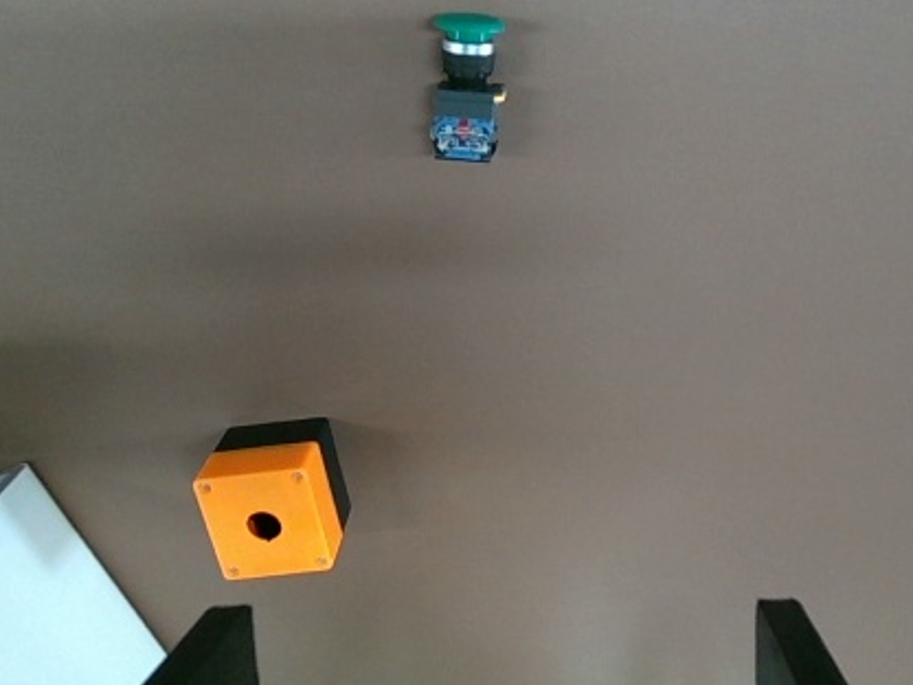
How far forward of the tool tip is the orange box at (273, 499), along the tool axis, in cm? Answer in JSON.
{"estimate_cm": 35.2}
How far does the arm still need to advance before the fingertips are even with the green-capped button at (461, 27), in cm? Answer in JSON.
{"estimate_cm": 31.1}
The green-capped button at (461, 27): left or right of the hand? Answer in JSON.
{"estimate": "left"}
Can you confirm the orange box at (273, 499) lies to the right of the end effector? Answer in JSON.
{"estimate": false}
